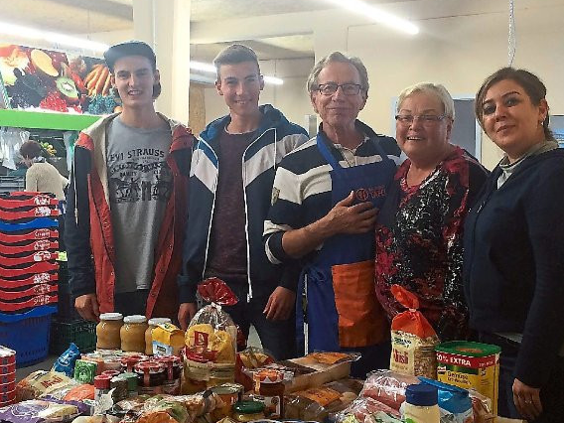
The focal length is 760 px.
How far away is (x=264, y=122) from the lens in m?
3.07

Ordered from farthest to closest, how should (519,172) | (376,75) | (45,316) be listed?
(376,75)
(45,316)
(519,172)

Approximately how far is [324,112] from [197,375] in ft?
3.83

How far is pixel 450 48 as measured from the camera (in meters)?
11.1

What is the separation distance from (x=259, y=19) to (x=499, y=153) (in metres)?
4.38

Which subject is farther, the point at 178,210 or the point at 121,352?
the point at 178,210

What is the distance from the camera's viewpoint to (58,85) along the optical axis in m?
6.97

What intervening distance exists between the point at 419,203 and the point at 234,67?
0.97 m

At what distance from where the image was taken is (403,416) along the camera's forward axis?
152 cm

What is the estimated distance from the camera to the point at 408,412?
1.50 meters

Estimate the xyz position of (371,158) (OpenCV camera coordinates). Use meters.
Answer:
(0.32, -0.19, 2.76)

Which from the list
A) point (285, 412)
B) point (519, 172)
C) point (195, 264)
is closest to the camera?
point (285, 412)

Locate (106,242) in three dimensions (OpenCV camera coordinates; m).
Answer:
(-0.74, 0.13, 3.20)

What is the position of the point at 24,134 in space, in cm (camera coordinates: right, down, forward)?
(-231, -69, 675)

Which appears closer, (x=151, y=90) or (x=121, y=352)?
(x=121, y=352)

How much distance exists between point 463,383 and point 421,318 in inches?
8.5

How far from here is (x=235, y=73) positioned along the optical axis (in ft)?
9.77

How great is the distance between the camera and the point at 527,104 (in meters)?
2.32

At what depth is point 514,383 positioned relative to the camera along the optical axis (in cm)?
222

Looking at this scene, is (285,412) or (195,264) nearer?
(285,412)

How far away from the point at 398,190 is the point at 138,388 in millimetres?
1143

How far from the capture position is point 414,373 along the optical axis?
1.98 m

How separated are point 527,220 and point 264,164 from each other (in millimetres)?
1094
